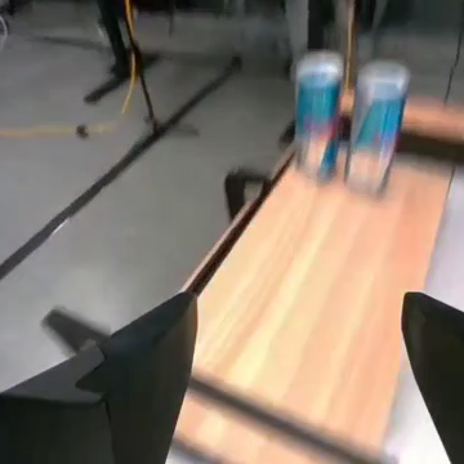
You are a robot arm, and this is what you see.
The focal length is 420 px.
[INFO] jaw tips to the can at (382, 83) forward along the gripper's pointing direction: 34.5 cm.
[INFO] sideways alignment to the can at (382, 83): 11.1 cm right.
